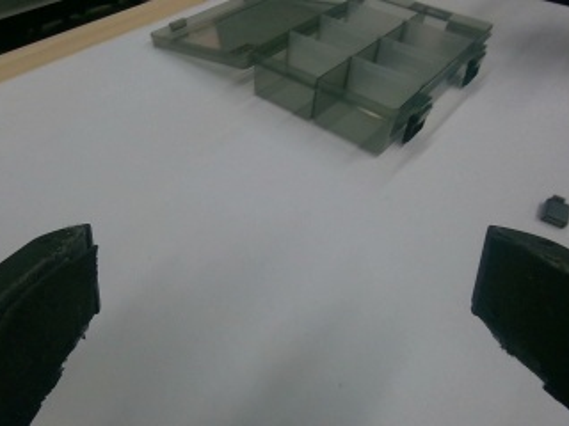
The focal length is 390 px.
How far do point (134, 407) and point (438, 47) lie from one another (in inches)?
14.69

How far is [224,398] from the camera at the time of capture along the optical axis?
18.1 centimetres

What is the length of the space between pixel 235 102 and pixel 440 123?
0.572 ft

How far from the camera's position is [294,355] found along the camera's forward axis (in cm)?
19.8

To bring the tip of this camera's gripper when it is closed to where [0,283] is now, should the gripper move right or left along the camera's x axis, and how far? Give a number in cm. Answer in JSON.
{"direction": "left", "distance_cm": 4.4}

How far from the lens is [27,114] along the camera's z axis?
30.4cm

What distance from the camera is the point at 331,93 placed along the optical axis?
28.5cm

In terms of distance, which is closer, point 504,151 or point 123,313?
point 123,313

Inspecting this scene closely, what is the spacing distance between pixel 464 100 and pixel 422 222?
0.539 feet

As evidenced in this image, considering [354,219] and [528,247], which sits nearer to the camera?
[528,247]

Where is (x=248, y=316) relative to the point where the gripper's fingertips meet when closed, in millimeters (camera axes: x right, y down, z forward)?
(-20, 49, 95)

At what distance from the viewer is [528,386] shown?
20.0 centimetres

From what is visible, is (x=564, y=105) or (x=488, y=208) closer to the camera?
(x=488, y=208)

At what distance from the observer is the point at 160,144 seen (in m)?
0.292

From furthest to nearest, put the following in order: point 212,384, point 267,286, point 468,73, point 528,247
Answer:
point 468,73
point 267,286
point 212,384
point 528,247

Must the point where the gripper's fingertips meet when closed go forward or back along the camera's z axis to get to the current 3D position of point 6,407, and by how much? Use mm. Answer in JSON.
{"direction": "back", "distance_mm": 61}

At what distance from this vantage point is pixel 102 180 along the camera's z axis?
0.865 ft

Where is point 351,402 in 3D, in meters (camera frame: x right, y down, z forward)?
(0.031, 0.090, 0.186)

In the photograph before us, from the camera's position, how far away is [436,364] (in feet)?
0.665

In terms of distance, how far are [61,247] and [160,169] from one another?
8.50 inches

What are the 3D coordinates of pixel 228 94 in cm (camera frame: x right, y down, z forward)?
(-5.0, -10.5, 34.0)

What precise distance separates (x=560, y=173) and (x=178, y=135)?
29.3 centimetres

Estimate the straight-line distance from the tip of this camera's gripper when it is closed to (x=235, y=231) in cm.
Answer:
13.4

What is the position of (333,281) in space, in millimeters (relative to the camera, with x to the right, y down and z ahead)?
(28, 40, 228)

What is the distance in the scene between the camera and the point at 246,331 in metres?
0.203

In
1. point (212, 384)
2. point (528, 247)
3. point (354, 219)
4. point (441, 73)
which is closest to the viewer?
point (528, 247)

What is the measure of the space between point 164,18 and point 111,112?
0.191m
